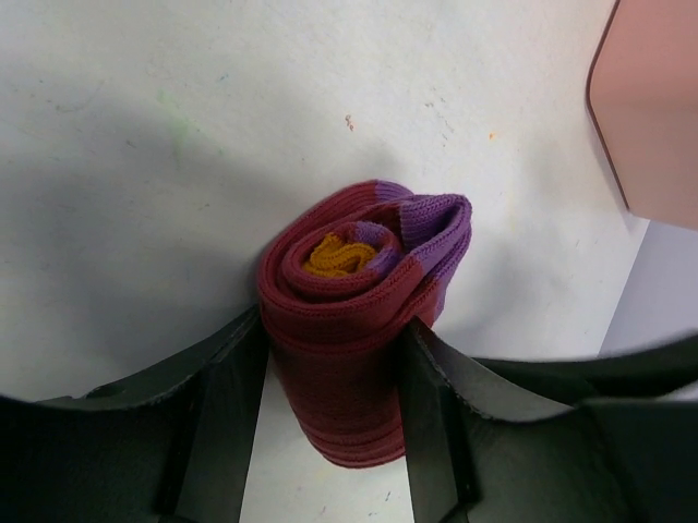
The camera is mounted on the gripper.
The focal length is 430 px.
the spot at (442, 168) observed depth ... 20.5 centimetres
closer: the spot at (58, 50) or the spot at (137, 472) ... the spot at (137, 472)
Euclidean the spot at (41, 243)–the spot at (58, 50) ... 4.4 centimetres
range to the spot at (642, 385) ... 16.6 centimetres
the spot at (86, 140) to the spot at (75, 205) straight line ... 1.6 centimetres
the spot at (75, 205) z distance from camera ... 10.3 centimetres
the spot at (442, 168) to the spot at (642, 385) dist ... 12.4 centimetres
